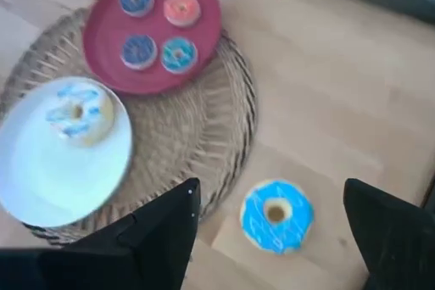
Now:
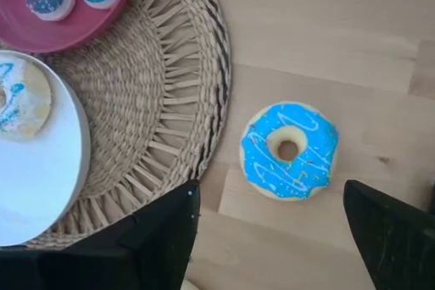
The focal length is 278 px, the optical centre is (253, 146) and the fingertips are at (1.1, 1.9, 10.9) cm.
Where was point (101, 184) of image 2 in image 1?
[125, 197]
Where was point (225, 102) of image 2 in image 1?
[240, 165]
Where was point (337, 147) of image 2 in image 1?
[311, 223]
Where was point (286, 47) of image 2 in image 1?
[294, 141]
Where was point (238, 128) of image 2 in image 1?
[245, 188]
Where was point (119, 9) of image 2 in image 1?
[186, 79]
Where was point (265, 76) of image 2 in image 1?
[274, 156]
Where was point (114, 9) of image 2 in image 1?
[183, 79]
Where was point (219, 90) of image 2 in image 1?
[238, 155]
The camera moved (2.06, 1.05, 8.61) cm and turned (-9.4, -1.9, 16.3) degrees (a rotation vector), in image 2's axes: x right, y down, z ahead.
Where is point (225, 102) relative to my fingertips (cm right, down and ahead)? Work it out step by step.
Same point in image 1: (240, 165)
Lens distortion: small
Corrected for the turn = (240, 165) rotated by (9.4, 1.9, -16.3) degrees = (249, 121)
Disparity in x = 249 - 225 = 24 px
Pixels from centre = 249 - 253 = -4 px
Depth = (focal length * move right - pixels from centre * move ahead) / disparity = (278 * 2.06 - (-4) * 8.61) / 24 = (572.68 - (-34.44)) / 24 = 607.12 / 24 = 25.3 cm
Right of the camera = (x - centre x) * depth / focal length = (225 - 253) * 25.3 / 278 = -2.5 cm
Down from the camera = (y - centre y) * depth / focal length = (102 - 146) * 25.3 / 278 = -4.0 cm
Offset = (right, down, depth) - fingertips = (-2.5, -4.0, 25.3) - (1.1, 1.9, 10.9) = (-3.6, -5.9, 14.4) cm
Would the fingertips close on that exact spot? no
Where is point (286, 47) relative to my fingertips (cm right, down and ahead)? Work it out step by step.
Same point in image 1: (294, 141)
Lens distortion: small
Corrected for the turn = (294, 141) rotated by (9.4, 1.9, -16.3) degrees = (295, 82)
Disparity in y = 82 - 47 = 35 px
Pixels from centre = 82 - 146 = -64 px
Depth = (focal length * move down - pixels from centre * move ahead) / disparity = (278 * 1.05 - (-64) * 8.61) / 35 = (291.9 - (-551.04)) / 35 = 842.94 / 35 = 24.1 cm
Right of the camera = (x - centre x) * depth / focal length = (286 - 253) * 24.1 / 278 = 2.9 cm
Down from the camera = (y - centre y) * depth / focal length = (47 - 146) * 24.1 / 278 = -8.6 cm
Offset = (right, down, depth) - fingertips = (2.9, -8.6, 24.1) - (1.1, 1.9, 10.9) = (1.8, -10.5, 13.2) cm
Would the fingertips close on that exact spot? no
